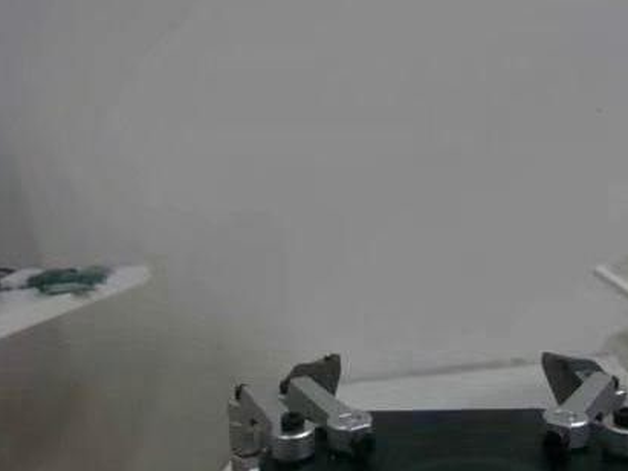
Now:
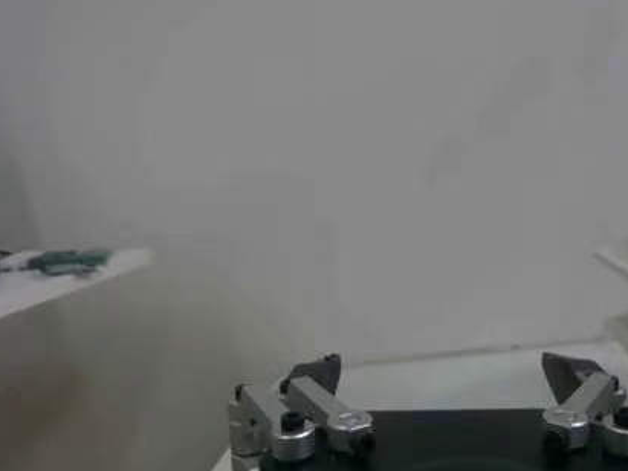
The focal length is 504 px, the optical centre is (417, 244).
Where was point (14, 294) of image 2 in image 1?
[14, 314]
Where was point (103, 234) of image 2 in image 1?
[103, 249]
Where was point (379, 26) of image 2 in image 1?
[378, 41]
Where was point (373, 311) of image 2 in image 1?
[374, 325]
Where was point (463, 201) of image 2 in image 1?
[464, 214]
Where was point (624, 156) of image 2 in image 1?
[625, 169]
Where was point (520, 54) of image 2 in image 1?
[519, 67]
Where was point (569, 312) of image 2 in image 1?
[571, 325]
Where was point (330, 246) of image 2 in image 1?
[331, 261]
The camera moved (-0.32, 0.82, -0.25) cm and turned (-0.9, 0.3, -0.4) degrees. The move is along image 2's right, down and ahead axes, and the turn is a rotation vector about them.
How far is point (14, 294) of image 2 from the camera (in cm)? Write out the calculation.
Match in image 1: (14, 314)
Lens distortion: too large to triangulate
Depth by eye ≈ 42.7 cm
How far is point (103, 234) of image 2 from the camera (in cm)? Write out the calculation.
Match in image 1: (103, 249)
Lens distortion: small
With the camera's turn undone = (103, 249) rotated by (0.9, -0.3, 0.4) degrees = (99, 239)
Parallax in y = 239 − 234 = 5 px, too small to triangulate
Depth by eye ≈ 69.9 cm
